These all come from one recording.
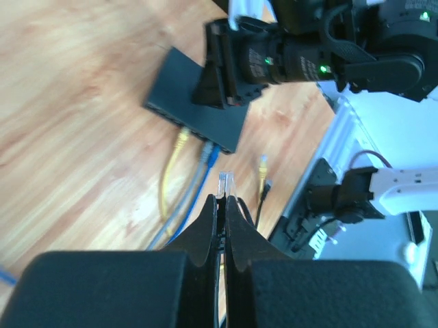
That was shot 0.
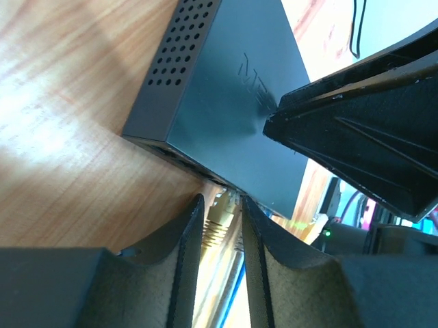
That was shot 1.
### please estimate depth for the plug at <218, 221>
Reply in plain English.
I'd estimate 14.2 centimetres.

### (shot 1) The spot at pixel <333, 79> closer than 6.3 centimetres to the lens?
no

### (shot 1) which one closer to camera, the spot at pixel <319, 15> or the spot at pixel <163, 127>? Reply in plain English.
That's the spot at pixel <163, 127>.

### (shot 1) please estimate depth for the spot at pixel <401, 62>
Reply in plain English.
Around 12.0 centimetres.

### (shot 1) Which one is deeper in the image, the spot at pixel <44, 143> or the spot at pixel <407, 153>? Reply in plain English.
I think the spot at pixel <407, 153>.

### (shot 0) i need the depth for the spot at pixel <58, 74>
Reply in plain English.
Maybe 32.0 centimetres.

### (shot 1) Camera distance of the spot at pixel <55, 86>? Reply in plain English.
The spot at pixel <55, 86> sits about 8.1 centimetres away.

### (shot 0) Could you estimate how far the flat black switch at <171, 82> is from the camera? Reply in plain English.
Close to 38.0 centimetres.

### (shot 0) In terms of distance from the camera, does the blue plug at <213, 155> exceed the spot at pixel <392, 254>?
no

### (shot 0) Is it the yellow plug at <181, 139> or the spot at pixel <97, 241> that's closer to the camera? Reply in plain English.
The spot at pixel <97, 241>, I think.

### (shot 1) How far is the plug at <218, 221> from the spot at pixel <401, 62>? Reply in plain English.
11.6 centimetres

